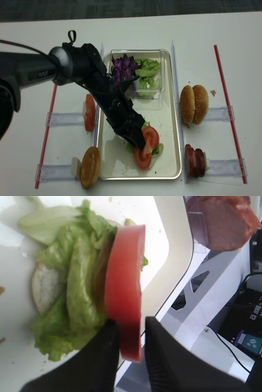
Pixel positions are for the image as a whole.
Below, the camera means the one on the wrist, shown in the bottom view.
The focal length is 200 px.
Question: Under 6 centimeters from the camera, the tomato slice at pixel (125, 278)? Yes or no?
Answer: no

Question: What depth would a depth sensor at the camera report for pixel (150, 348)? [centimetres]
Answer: 9.9 centimeters

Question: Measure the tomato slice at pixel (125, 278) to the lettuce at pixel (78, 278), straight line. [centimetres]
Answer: 2.5 centimeters

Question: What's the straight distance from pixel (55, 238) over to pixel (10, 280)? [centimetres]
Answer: 3.7 centimeters

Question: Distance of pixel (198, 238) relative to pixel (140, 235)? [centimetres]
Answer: 13.0 centimeters

